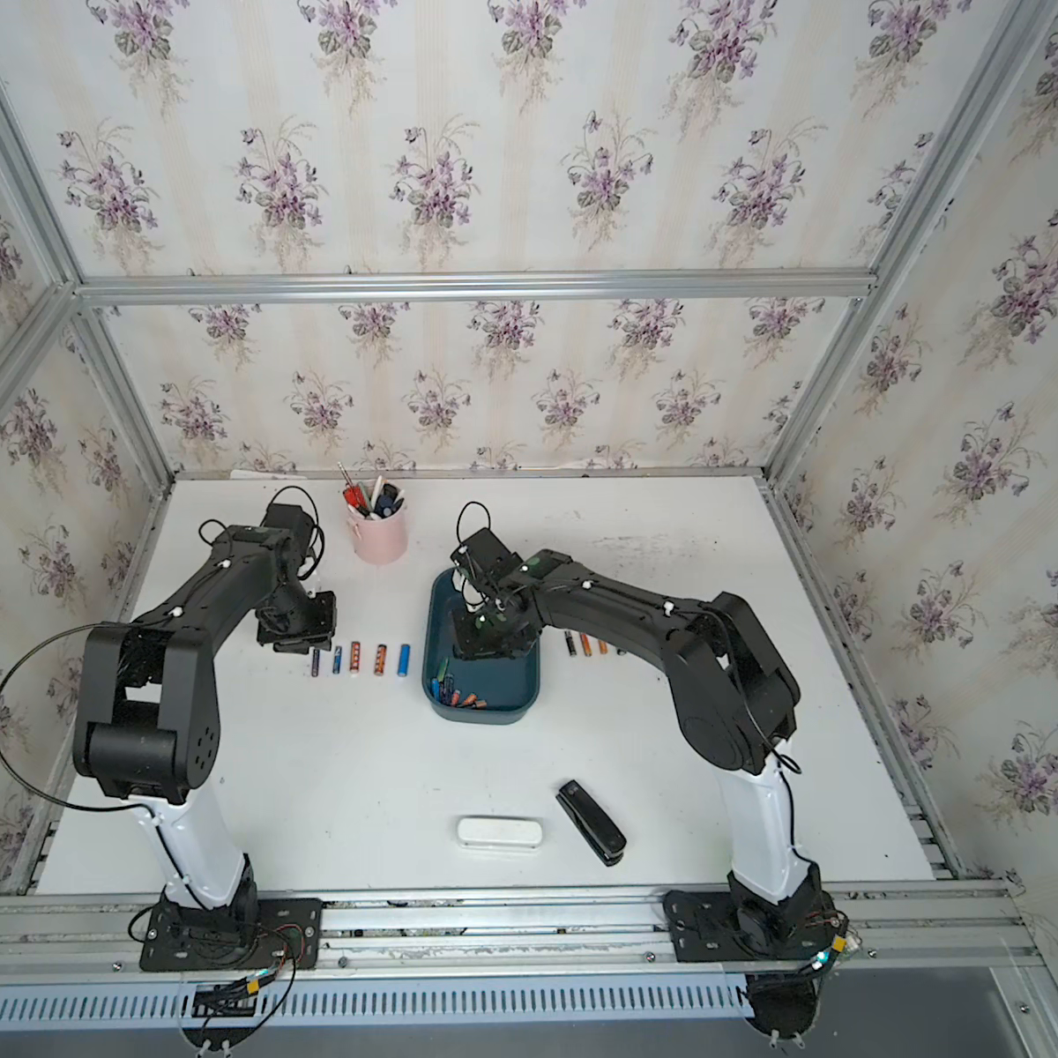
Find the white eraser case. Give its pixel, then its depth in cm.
(468, 830), 79.8 cm
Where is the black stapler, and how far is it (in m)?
(602, 835), 0.786 m
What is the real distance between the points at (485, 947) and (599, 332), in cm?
89.5
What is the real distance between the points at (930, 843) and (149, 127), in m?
1.362
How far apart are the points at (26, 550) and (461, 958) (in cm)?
77.0
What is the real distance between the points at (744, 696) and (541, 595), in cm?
21.6
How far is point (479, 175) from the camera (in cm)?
87.5
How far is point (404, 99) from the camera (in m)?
0.809
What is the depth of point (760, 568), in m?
1.110
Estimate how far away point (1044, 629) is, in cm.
75.4
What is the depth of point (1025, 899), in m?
0.765
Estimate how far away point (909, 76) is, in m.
0.788
